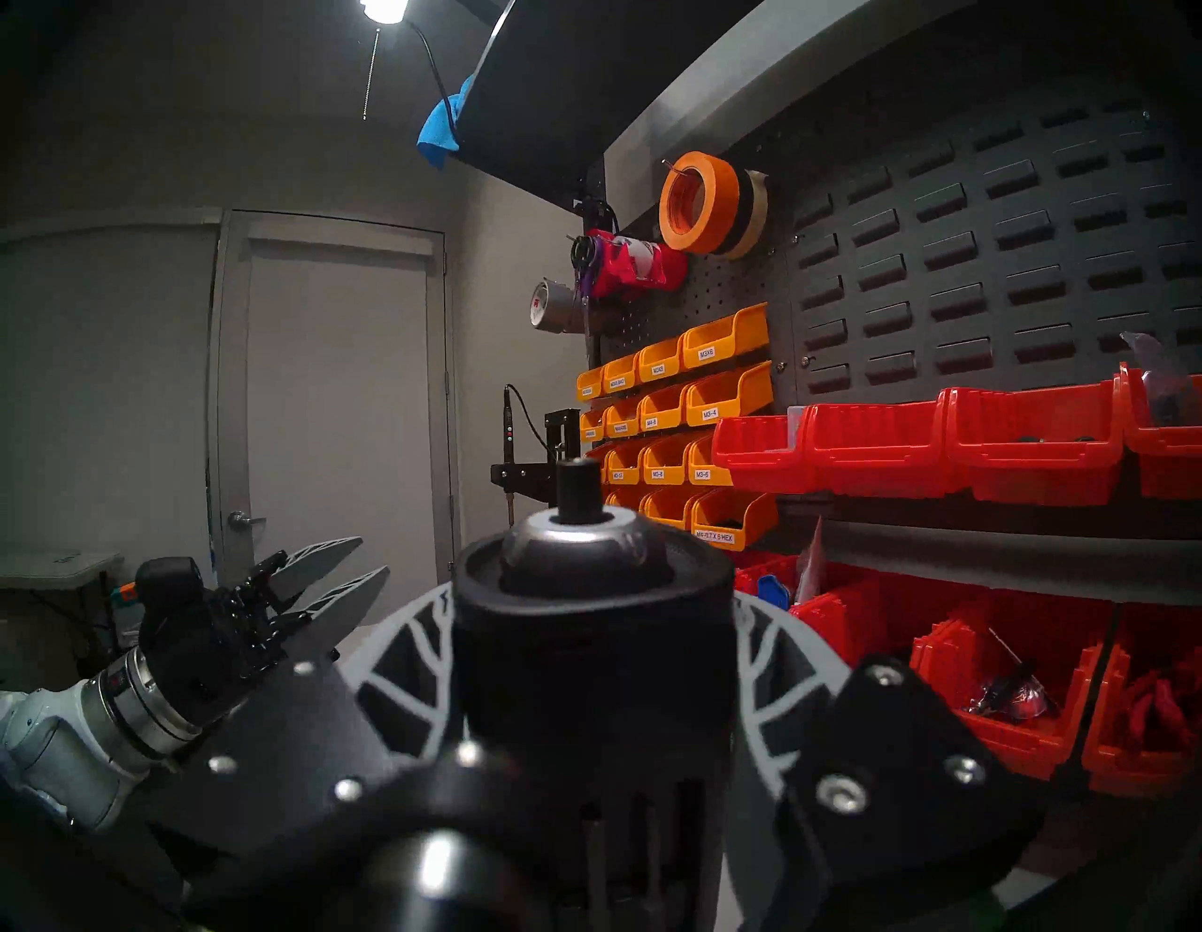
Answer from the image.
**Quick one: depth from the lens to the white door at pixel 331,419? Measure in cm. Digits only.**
208.5

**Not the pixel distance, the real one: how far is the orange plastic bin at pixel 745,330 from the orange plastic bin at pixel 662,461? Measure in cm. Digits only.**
23.1

